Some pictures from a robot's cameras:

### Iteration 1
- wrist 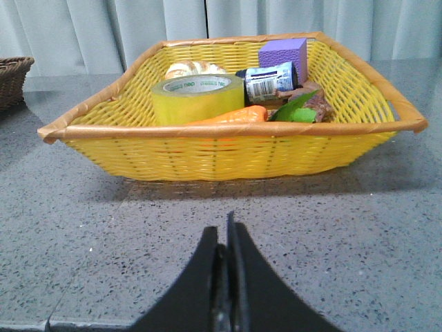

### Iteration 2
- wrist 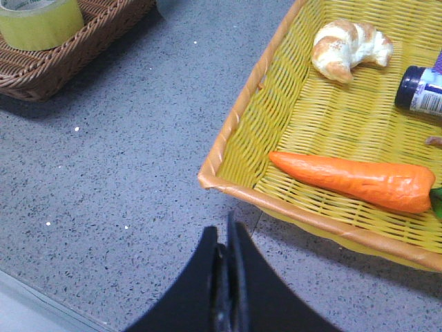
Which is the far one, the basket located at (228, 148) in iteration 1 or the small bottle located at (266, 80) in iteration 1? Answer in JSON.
{"answer": "small bottle"}
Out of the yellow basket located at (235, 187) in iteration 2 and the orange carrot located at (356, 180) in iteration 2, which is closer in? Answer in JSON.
{"answer": "yellow basket"}
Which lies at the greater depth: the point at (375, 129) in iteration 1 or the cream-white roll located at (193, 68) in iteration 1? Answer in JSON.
{"answer": "cream-white roll located at (193, 68) in iteration 1"}
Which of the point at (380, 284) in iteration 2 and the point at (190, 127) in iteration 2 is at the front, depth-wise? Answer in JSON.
{"answer": "point at (380, 284) in iteration 2"}
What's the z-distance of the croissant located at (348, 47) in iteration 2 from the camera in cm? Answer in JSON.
{"answer_cm": 40.9}
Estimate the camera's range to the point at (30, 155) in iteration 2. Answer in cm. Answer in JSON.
{"answer_cm": 37.2}
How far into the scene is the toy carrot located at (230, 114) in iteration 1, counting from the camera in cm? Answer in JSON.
{"answer_cm": 33.0}
